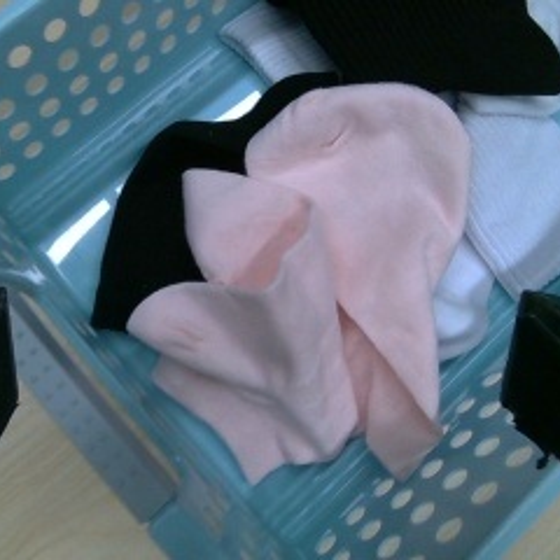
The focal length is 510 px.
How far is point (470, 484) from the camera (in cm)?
15.5
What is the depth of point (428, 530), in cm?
15.1
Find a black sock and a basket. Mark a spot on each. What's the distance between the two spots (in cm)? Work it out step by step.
Black sock: pixel (444, 45), depth: about 21.4 cm
Basket: pixel (8, 134), depth: about 19.5 cm
Difference in the image plane: about 18.3 cm
Depth difference = 21.4 - 19.5 = 1.9 cm
Total distance = sqrt(difference in the image plane^2 + depth difference^2) = sqrt(18.3^2 + 1.9^2) = 18.4 cm
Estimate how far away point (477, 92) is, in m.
0.21
